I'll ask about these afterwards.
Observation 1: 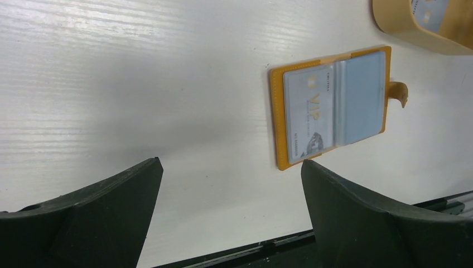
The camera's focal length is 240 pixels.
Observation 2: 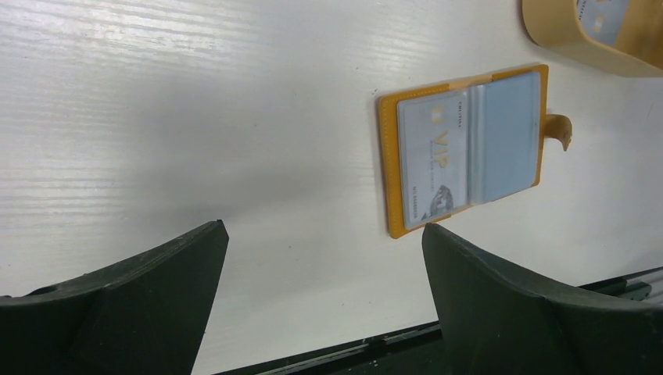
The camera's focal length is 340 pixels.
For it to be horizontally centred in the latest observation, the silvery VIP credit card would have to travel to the left.
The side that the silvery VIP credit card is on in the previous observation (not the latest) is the right.
